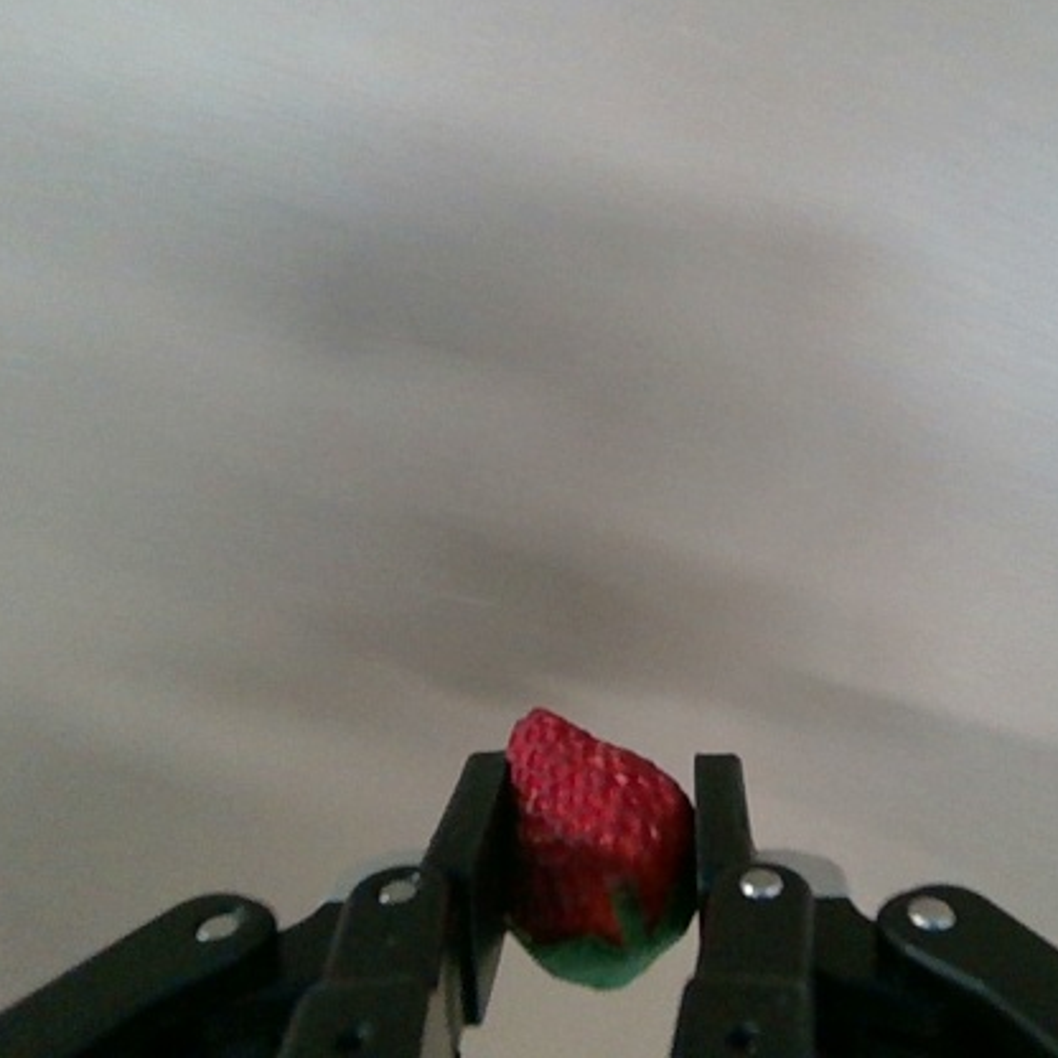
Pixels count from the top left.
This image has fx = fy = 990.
By my estimate, the strawberry at x=604, y=822 is 13 cm from the camera.
